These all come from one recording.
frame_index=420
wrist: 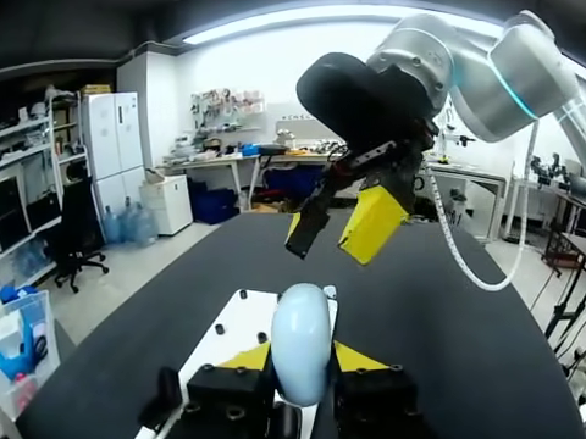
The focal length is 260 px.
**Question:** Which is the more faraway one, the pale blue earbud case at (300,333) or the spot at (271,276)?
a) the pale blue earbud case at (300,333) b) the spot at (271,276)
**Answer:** b

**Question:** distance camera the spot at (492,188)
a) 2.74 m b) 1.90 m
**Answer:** b

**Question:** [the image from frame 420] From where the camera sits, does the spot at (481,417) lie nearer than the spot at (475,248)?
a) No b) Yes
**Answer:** b

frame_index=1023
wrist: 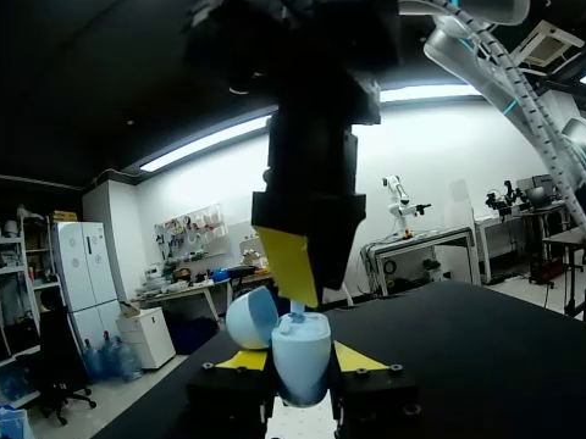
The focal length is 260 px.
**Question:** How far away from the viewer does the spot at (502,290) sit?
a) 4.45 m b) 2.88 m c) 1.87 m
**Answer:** c

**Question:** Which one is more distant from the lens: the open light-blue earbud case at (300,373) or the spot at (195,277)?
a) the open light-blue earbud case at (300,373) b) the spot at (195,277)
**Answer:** b

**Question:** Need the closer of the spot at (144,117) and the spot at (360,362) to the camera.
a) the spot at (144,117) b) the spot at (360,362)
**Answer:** b

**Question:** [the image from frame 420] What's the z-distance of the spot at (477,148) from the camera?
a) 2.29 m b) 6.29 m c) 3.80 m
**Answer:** a

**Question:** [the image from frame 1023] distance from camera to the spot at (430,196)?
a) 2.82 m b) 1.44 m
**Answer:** a

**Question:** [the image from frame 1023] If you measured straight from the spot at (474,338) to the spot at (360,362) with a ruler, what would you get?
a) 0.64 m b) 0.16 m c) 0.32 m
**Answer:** c

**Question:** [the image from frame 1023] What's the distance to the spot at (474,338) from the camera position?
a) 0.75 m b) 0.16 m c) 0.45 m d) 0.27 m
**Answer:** d

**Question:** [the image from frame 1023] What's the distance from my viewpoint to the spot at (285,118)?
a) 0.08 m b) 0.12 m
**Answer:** a

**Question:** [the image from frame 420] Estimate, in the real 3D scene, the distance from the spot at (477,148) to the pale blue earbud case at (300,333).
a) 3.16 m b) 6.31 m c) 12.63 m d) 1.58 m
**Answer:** a

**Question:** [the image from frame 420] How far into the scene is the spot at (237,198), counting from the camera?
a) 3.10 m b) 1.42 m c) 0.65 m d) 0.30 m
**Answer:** a

